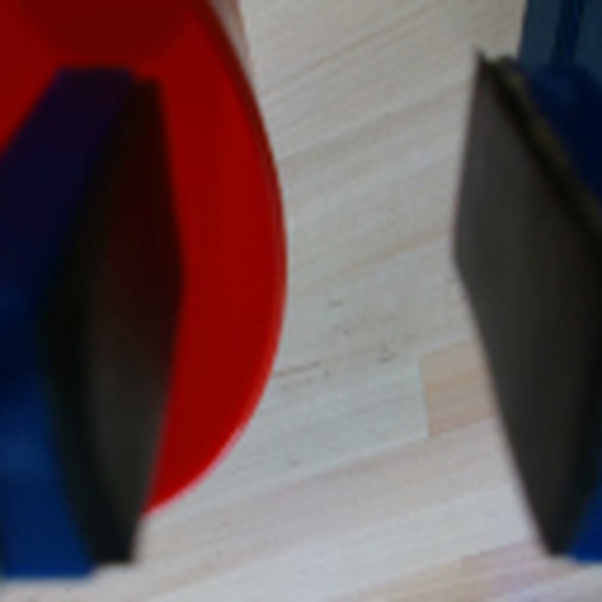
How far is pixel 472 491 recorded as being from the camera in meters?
0.260

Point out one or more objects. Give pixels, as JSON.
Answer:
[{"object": "red cup", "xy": [223, 261]}]

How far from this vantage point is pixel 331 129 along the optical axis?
167 millimetres

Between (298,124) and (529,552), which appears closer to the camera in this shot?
(298,124)

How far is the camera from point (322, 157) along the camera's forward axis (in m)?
0.172

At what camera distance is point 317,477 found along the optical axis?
0.246m

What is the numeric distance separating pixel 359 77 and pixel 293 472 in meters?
0.131

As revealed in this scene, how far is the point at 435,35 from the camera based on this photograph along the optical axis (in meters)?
0.155

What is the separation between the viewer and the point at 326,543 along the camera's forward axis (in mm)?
270

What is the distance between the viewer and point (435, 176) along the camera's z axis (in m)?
0.177

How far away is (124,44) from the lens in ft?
0.455

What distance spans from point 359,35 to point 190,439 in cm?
9.7

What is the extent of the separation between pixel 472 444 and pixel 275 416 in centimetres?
8.5

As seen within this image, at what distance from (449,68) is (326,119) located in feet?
0.115

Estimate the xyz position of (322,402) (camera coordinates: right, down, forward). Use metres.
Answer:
(0.008, 0.030, 0.223)

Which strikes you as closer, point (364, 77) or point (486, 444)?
point (364, 77)

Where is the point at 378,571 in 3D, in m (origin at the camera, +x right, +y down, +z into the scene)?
(0.038, 0.100, 0.286)
